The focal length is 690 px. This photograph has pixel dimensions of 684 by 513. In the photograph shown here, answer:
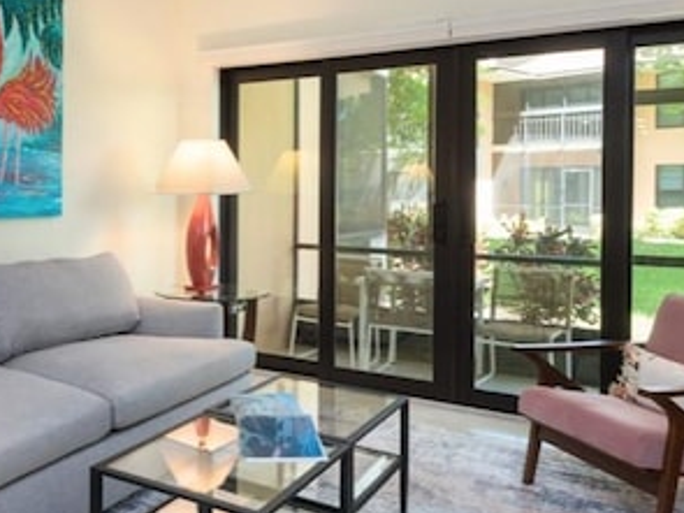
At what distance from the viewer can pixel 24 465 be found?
2.01m

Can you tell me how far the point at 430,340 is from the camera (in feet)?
13.2

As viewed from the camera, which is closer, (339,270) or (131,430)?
(131,430)

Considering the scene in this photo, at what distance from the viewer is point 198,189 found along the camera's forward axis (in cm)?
355

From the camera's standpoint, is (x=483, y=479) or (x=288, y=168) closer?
(x=483, y=479)

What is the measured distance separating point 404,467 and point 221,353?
0.98 meters

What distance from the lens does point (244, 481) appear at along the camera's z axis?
1861mm

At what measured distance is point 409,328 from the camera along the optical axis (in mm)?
4085

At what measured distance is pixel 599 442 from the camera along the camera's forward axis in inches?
104

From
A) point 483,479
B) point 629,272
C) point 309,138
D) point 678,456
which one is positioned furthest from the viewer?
point 309,138

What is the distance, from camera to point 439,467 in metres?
3.10

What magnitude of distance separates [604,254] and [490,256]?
21.1 inches

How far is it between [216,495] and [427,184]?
2.53 meters

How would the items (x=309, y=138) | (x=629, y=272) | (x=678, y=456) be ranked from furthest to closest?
1. (x=309, y=138)
2. (x=629, y=272)
3. (x=678, y=456)

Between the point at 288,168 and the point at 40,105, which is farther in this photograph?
the point at 288,168

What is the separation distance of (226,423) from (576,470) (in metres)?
1.59

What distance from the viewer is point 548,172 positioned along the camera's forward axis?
3.67 m

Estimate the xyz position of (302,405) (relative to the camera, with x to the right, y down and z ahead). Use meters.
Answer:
(-0.15, 0.51, 2.49)

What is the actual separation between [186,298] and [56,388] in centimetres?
156

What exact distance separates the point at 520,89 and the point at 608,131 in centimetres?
47

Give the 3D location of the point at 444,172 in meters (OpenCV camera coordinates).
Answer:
(0.53, -0.46, 3.86)

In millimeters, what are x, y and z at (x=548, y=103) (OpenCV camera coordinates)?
(1008, -781, 3645)

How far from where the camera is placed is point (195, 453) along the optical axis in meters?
2.05
